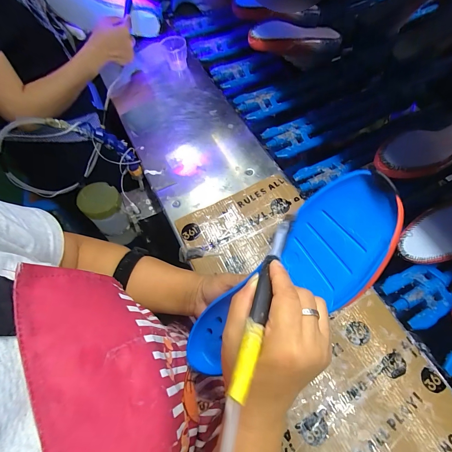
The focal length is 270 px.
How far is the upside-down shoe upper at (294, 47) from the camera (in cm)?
65.0
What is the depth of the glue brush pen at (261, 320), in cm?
21.4
